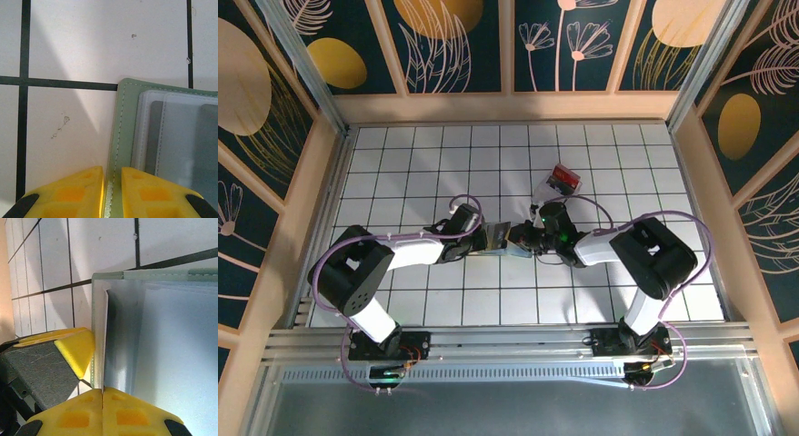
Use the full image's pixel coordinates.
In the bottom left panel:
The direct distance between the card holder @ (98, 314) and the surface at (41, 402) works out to 79mm.
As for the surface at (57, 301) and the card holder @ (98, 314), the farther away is the surface at (57, 301).
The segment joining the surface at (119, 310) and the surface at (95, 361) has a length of 56mm.
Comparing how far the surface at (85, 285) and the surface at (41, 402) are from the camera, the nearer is the surface at (41, 402).
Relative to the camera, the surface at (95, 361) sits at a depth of 169mm.
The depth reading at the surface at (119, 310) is 136mm.
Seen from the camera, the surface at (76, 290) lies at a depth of 197mm.
